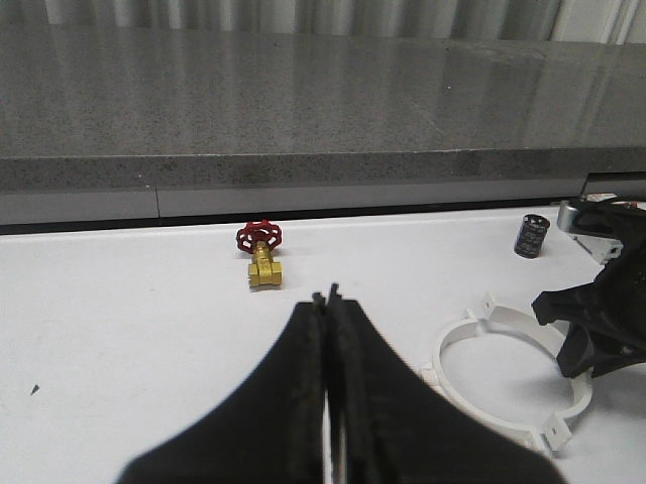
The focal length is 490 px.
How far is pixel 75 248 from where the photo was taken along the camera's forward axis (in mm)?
560

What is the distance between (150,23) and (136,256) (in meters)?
0.70

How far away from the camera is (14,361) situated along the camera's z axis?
42.2cm

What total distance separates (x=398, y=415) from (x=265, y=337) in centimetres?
41.0

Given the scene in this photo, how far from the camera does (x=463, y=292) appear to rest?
54.4cm

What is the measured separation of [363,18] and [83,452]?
103.3cm

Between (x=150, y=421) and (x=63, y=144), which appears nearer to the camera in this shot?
(x=150, y=421)

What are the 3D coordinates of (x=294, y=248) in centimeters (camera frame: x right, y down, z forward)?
(-3.5, 3.5, 59.1)

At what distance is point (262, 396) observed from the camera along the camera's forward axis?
77 millimetres

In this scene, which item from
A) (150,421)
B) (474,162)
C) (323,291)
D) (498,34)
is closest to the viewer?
(150,421)

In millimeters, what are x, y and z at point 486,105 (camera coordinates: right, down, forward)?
(258, -182, 792)

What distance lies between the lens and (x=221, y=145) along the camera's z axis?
59.0 cm

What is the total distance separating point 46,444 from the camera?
36.1 centimetres

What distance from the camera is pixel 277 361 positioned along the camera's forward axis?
0.09 m

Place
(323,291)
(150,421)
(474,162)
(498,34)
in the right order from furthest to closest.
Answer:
1. (498,34)
2. (474,162)
3. (323,291)
4. (150,421)

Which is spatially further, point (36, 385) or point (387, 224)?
point (387, 224)

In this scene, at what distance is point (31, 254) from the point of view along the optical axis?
0.55 meters

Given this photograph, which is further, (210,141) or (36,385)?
(210,141)

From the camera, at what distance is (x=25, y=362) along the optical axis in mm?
423

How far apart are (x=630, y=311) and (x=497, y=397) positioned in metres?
0.13

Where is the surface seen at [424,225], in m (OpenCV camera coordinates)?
(0.133, 0.008, 0.654)

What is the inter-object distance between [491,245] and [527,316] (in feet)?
0.51

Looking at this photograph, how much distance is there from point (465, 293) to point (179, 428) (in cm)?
32.0
